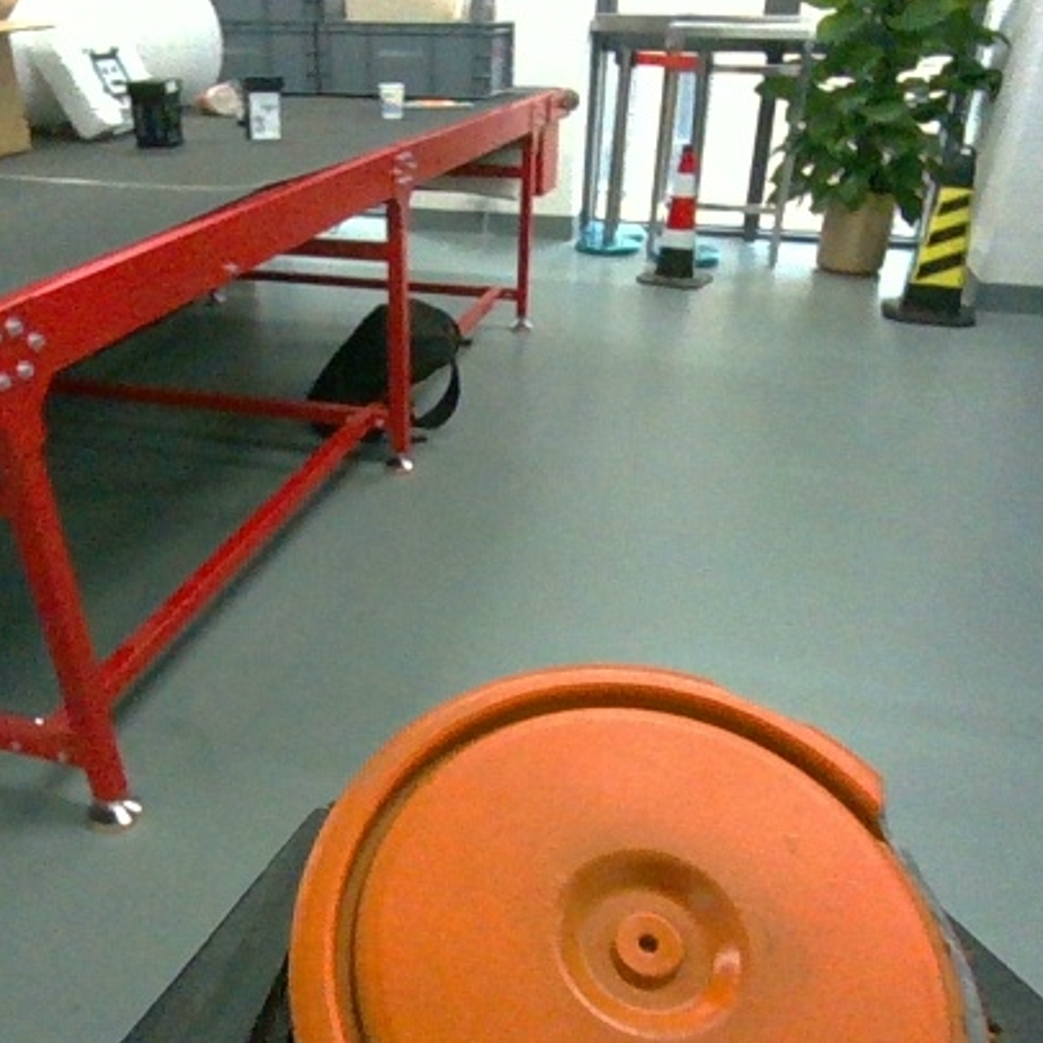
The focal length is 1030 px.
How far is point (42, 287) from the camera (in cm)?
123.4
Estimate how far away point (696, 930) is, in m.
0.066
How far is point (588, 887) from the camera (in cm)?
6.8
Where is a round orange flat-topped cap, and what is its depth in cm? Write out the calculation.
Location: (634, 961)
Edges: (297, 934), (941, 934)
Span in the image = 941 - 297 = 644 px
Actual span: about 4.2 cm
Distance from the camera = focal length * actual span / span in the image = 1030 * 4.2 / 644 = 6.7 cm
